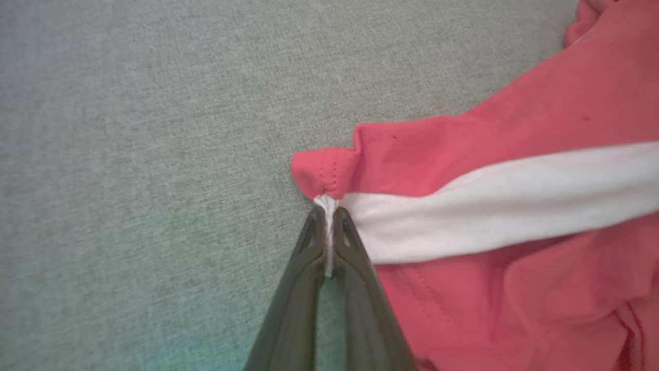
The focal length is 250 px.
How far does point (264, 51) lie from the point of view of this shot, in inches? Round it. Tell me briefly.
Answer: Around 5 in.
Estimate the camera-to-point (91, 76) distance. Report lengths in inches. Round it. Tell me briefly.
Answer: 4 in.
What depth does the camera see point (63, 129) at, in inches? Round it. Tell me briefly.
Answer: It's 4 in away.
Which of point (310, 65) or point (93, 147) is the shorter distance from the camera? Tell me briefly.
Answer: Point (93, 147) is nearer.
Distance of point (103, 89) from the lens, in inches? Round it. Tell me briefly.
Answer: 4 in from the camera.
